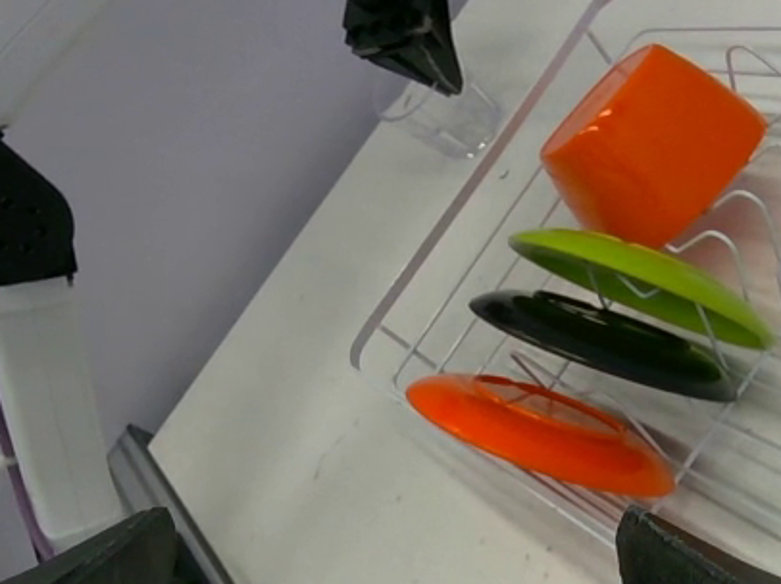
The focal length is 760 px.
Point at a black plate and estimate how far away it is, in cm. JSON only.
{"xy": [620, 344], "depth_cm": 35.9}
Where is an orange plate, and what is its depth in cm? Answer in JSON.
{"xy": [522, 421], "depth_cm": 36.2}
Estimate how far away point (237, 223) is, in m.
0.829
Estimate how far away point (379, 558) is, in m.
0.548
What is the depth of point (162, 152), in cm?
75.5
